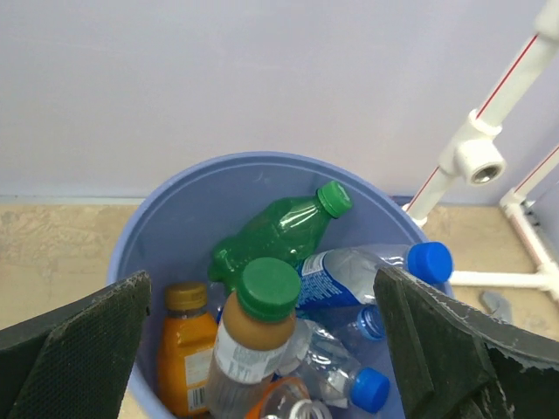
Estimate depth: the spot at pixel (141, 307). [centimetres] 13.4cm
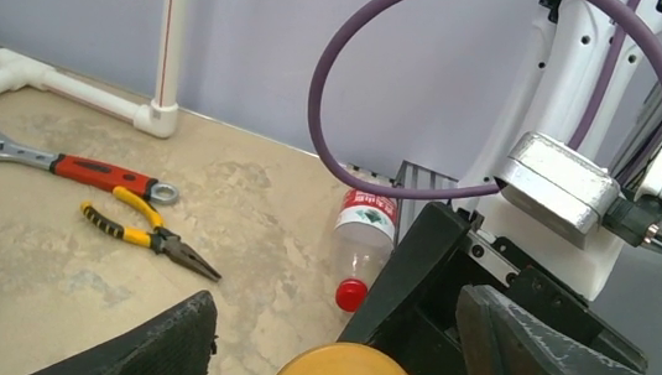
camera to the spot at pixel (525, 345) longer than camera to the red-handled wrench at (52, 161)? No
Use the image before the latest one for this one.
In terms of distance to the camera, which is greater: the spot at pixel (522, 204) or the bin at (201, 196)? The spot at pixel (522, 204)
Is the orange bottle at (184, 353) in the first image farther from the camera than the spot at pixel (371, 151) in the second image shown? No
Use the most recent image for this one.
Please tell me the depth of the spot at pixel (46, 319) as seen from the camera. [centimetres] 46.6cm
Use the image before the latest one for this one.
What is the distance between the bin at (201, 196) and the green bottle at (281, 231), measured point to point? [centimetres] 7.6cm
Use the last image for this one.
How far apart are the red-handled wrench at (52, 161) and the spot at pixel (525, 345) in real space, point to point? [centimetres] 62.1cm
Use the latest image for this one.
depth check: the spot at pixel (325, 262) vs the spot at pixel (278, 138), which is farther The spot at pixel (278, 138)
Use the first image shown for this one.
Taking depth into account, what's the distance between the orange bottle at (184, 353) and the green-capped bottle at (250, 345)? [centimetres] 12.2cm
